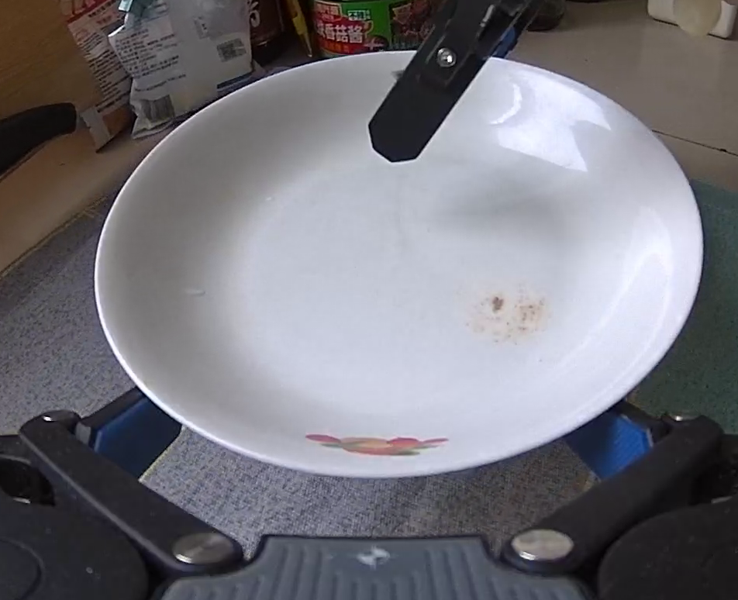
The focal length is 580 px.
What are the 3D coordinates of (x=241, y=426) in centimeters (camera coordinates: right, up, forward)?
(-2.7, -2.7, 12.0)

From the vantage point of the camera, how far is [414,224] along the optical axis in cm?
19.0

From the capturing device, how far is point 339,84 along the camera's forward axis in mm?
217

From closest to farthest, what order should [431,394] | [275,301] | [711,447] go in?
[711,447] → [431,394] → [275,301]

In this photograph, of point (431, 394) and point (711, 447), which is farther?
point (431, 394)

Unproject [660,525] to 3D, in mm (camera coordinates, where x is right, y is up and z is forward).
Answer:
(35, -28, 60)

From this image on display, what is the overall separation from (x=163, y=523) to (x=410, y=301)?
11.2cm

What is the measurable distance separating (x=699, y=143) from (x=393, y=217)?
9.96 inches

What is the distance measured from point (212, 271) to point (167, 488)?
9.5 cm

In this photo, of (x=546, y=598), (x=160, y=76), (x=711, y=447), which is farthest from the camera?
(x=160, y=76)

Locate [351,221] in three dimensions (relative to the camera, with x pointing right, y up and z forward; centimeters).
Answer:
(-0.6, 2.6, 19.3)

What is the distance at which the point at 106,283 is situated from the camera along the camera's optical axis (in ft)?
0.48

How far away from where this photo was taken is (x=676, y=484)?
0.07 meters

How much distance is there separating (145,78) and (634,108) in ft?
1.12

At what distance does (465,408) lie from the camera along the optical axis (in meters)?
0.14

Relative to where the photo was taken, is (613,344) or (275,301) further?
(275,301)

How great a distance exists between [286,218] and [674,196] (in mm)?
125

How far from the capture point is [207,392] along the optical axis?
13.2 cm

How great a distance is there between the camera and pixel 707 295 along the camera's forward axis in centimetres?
24.1

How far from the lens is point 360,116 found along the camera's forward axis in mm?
218

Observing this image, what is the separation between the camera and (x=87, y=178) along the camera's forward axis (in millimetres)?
362

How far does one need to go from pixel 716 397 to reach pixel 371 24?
0.33m

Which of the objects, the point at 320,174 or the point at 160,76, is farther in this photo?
the point at 160,76
